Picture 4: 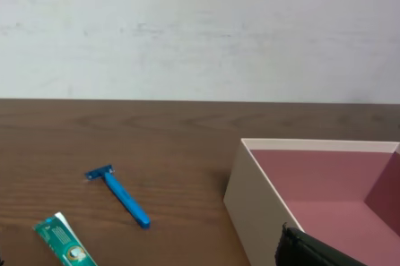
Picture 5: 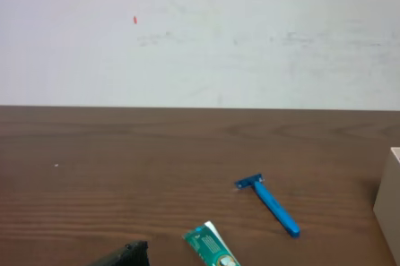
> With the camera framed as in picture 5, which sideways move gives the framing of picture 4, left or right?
right
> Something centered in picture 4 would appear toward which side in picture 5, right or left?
right
